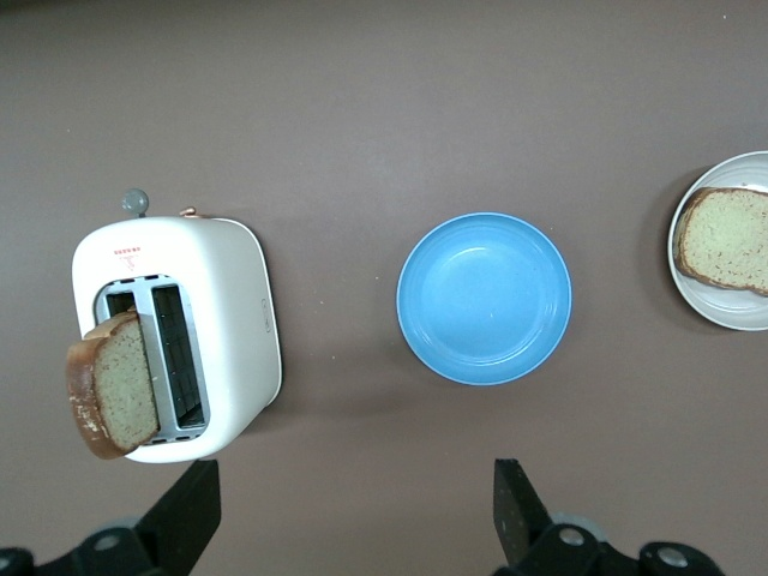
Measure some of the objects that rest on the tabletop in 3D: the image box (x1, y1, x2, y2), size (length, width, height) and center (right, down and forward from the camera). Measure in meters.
blue plate: [397, 212, 571, 385], [0.194, 0.194, 0.018], [0.114, 0.013, 0.542] m

